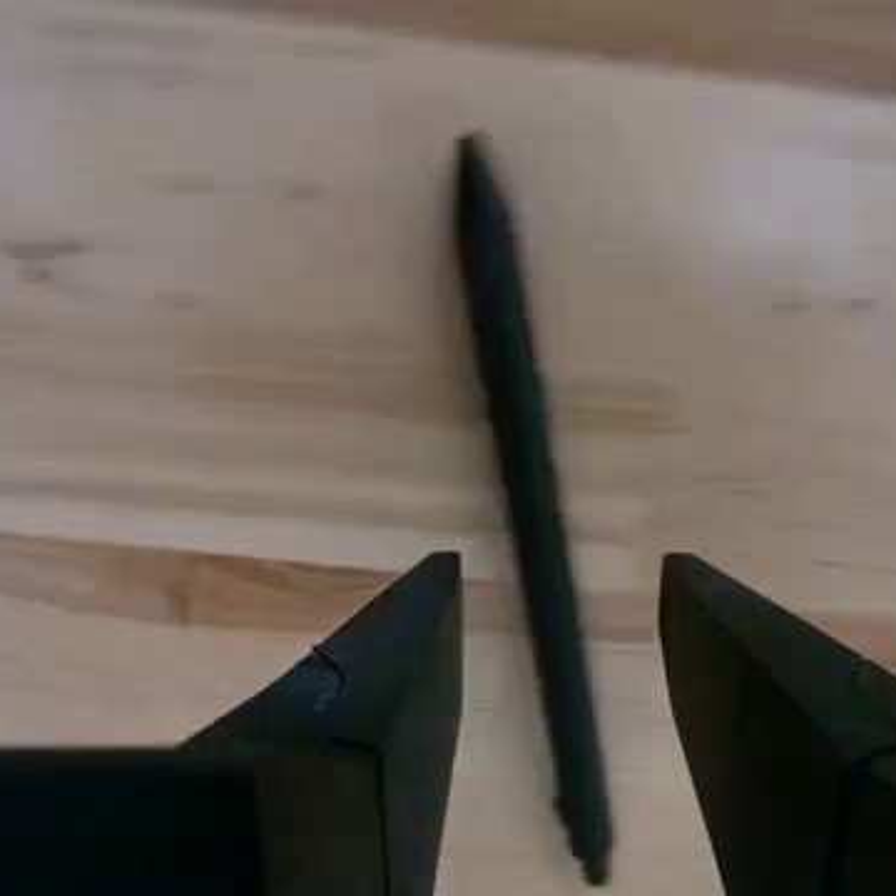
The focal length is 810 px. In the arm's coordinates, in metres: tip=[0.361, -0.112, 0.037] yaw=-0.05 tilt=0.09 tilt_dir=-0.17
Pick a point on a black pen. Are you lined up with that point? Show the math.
Black pen: at (523, 486)
Going straight down, the gripper lands at: (539, 493)
Offset right in the image ≈ -0.002 m
Offset up in the image ≈ 0.002 m
Image right, in the arm's axes = (cos(yaw), sin(yaw)) = (cos(-0.05), sin(-0.05)) = (0.999, -0.050)
Image up, in the arm's axes = (-sin(yaw), cos(yaw)) = (0.050, 0.999)
Move = offset right × image right + offset up × image up = -0.002 × (0.999, -0.050) + 0.002 × (0.050, 0.999) = (-0.002, 0.002) m
Goal = tip + move = (0.361, -0.112) + (-0.002, 0.002) = (0.359, -0.110) m
Length of the move = √((-0.002)² + 0.002²) = 0.003 m
Lined up (within 0.02 m)? 0.003 < 0.02, so yes
